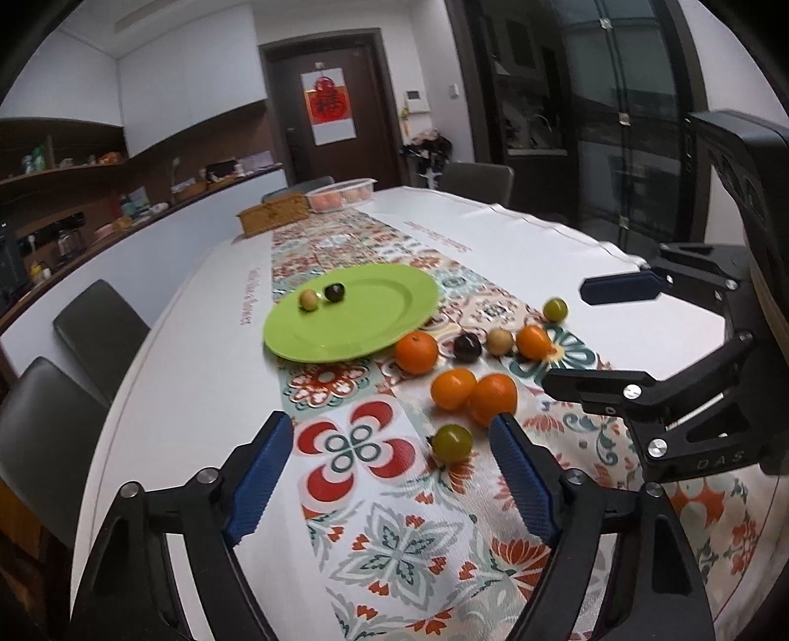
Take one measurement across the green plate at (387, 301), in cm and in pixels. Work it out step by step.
Actual size: about 21.4 cm
Opposite edges: (263, 334), (438, 291)
Size in the image = sqrt((438 - 263)^2 + (334 - 291)^2) = 180 px
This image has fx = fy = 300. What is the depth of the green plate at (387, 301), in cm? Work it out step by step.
Depth = focal length * actual size / size in the image = 300 * 21.4 / 180 = 35.7 cm
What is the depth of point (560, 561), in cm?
4.2
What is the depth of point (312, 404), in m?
0.262
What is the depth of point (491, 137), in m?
1.676
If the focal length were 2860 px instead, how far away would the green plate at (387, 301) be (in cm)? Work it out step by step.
Depth = focal length * actual size / size in the image = 2860 * 21.4 / 180 = 340.0 cm
